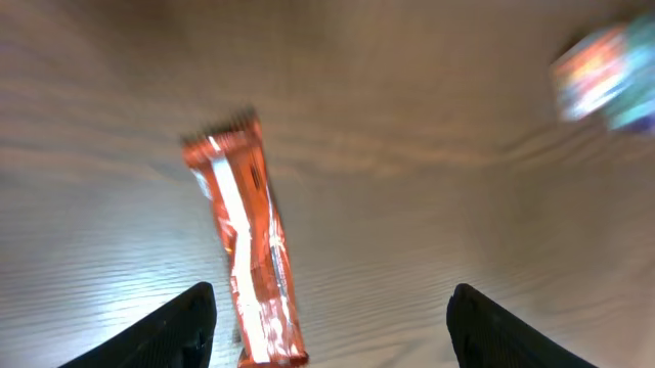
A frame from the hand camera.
| distance camera to pixel <471, 205> | 348 mm |
| true distance pixel <532, 80> to pixel <471, 205> | 153 mm |
| depth reading for pixel <392, 168> | 291 mm |
| pixel <614, 65> range from camera | 365 mm |
| pixel <570, 336> distance to camera | 517 mm |
